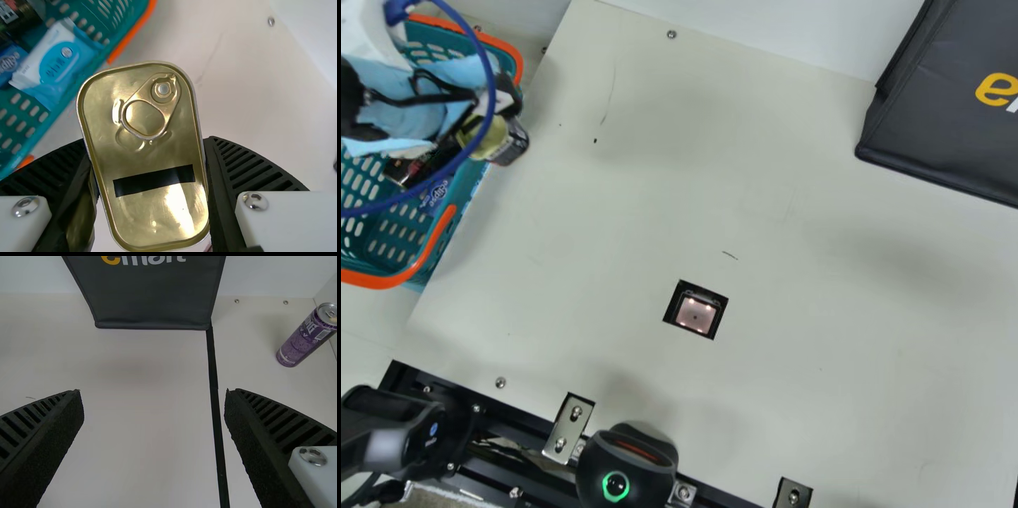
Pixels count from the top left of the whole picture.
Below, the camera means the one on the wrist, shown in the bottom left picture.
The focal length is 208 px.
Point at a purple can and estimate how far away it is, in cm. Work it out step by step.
Pixel: (307, 336)
Edges: (300, 325), (320, 345)
Span in the image = √((320 - 300)² + (345 - 325)²) = 28 px
Real span ≈ 5.6 cm
Distance from the camera = focal length · real span / span in the image = 208 · 5.6 / 28 = 41.6 cm
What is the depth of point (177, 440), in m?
0.424
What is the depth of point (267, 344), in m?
0.526
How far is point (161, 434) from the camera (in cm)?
42.8
